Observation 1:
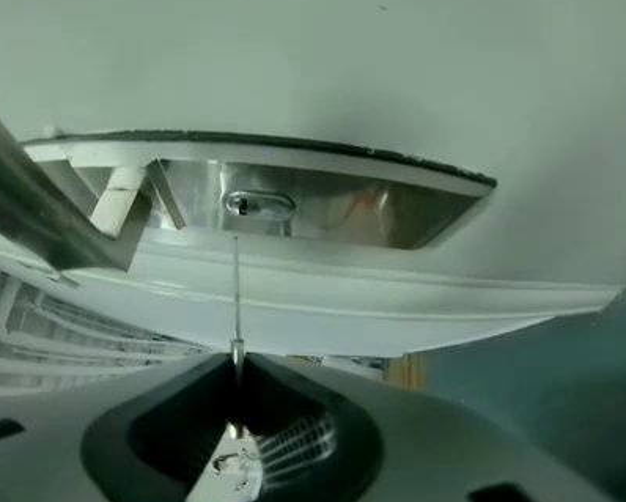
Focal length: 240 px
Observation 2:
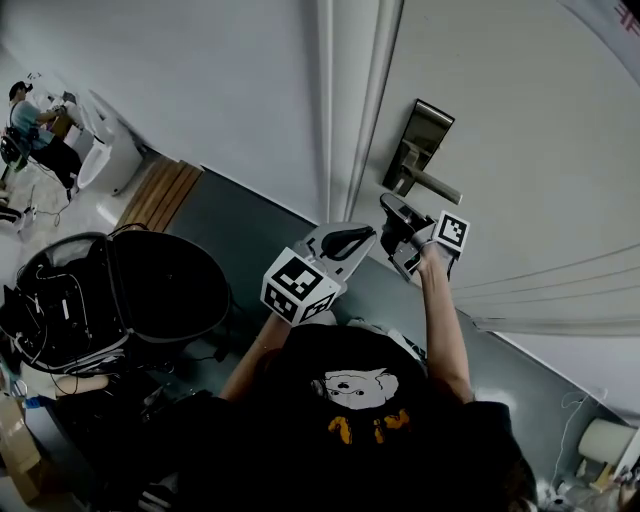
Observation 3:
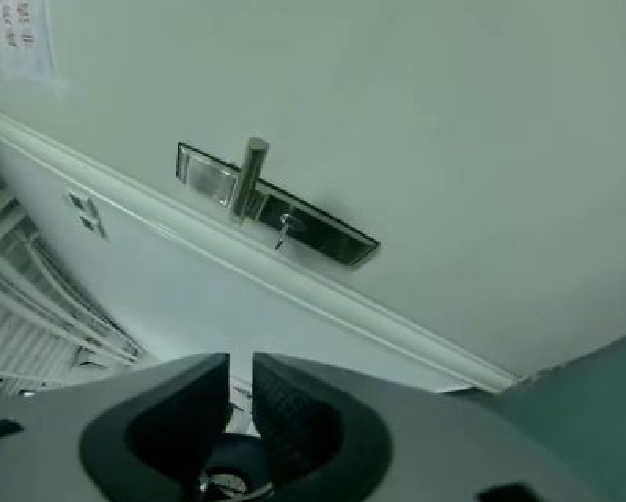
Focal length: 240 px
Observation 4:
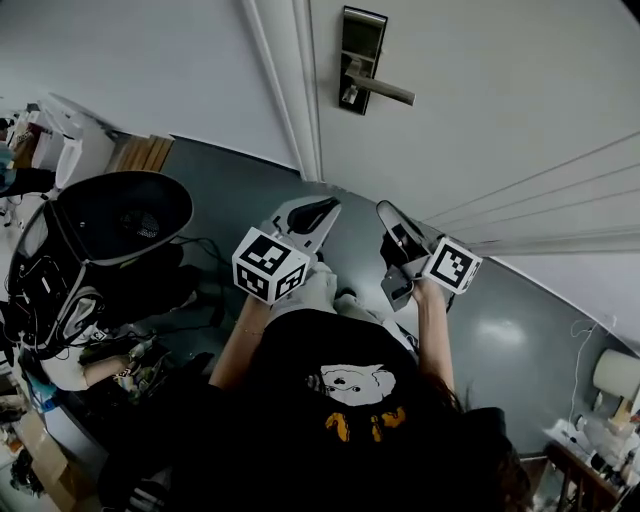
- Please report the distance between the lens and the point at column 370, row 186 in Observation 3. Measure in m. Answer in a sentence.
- The camera is 0.294 m from the point at column 370, row 186 in Observation 3.
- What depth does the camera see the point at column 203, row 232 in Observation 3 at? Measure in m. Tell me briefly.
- Close to 0.418 m.
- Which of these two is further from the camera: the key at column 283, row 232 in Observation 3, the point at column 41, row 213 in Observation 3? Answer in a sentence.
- The point at column 41, row 213 in Observation 3, it's more distant.
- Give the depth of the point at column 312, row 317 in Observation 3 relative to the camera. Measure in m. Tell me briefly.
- Depth: 0.588 m.
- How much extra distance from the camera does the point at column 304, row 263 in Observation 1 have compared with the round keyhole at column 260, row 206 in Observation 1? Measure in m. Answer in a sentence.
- The point at column 304, row 263 in Observation 1 sits 0.100 m further back.
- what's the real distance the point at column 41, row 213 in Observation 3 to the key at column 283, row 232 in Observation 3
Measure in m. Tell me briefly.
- About 1.132 m apart.
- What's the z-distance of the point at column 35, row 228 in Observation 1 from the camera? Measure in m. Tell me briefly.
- Close to 0.050 m.
